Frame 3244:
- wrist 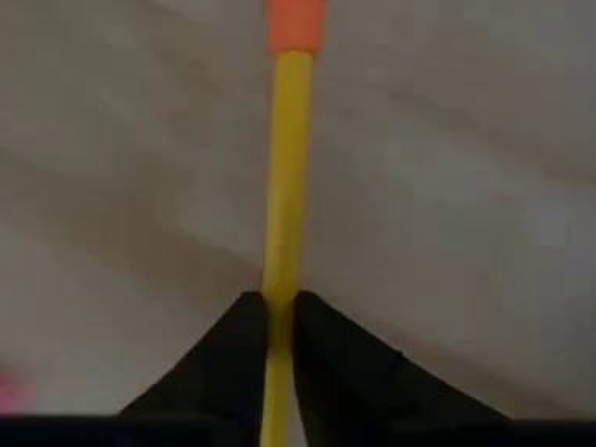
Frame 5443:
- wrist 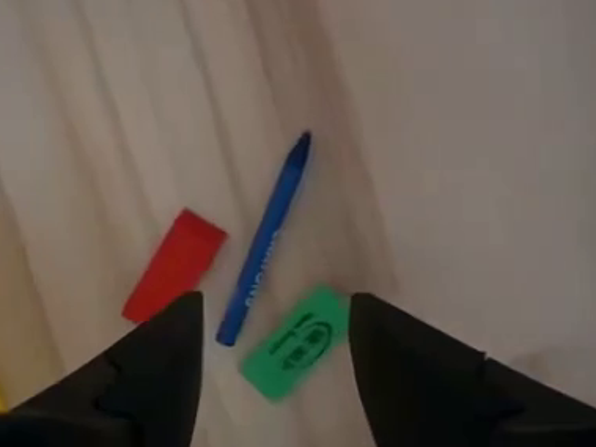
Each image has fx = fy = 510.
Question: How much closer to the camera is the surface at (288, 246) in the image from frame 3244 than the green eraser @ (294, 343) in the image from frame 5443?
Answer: 0.096 metres

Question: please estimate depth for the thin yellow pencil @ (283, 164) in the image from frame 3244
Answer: 0.104 metres

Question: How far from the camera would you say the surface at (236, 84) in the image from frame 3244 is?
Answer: 0.119 metres

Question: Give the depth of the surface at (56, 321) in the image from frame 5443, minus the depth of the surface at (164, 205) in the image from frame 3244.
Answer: 0.079 metres

